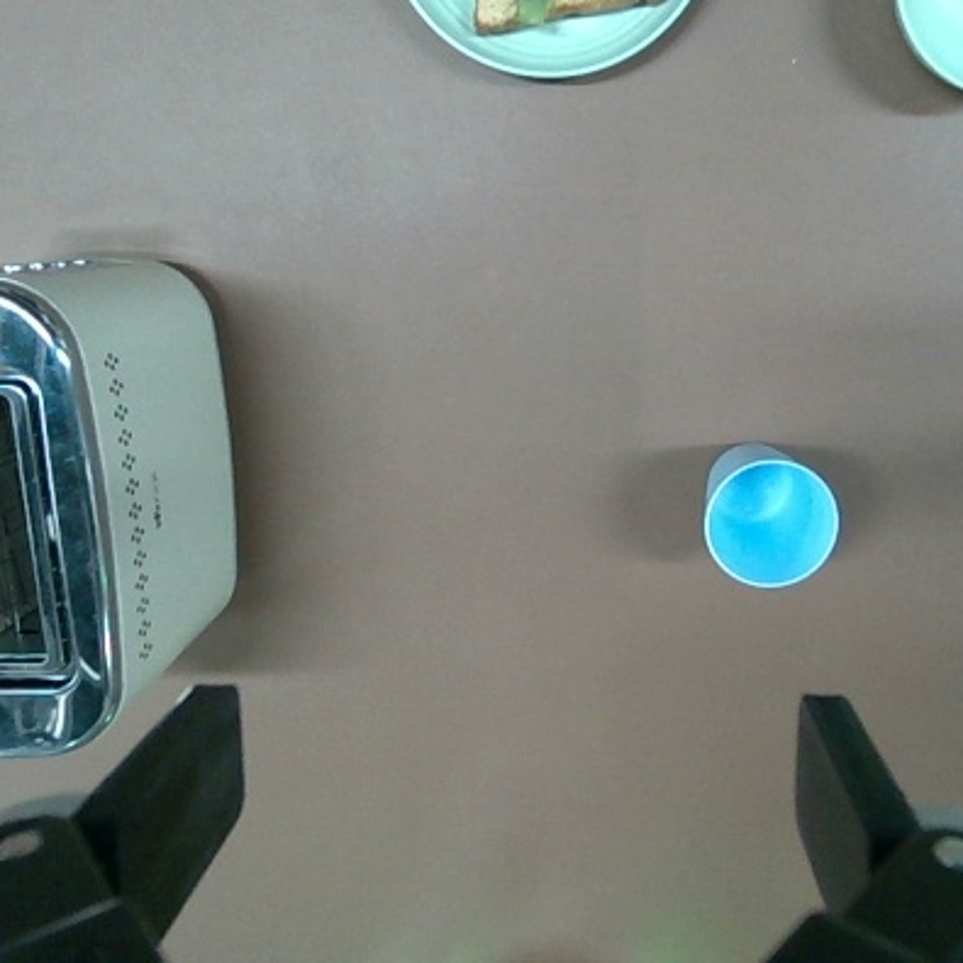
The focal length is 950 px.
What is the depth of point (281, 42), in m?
0.588
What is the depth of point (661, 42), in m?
0.579
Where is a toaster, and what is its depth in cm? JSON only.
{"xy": [54, 391], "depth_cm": 45.4}
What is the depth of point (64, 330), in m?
0.454
